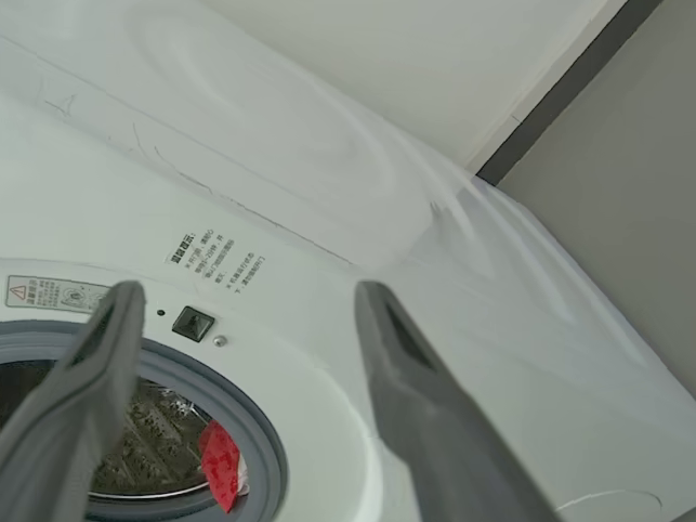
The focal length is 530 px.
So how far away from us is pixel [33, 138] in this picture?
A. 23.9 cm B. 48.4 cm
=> A
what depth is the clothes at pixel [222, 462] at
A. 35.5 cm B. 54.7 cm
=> B
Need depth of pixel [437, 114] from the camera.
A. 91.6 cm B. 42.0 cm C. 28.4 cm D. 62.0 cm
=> A
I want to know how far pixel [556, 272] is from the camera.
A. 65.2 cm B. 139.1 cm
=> A
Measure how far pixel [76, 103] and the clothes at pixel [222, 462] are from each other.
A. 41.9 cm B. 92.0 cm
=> A
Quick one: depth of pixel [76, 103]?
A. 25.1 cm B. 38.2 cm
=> A
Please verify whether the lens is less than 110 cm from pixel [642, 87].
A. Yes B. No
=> A
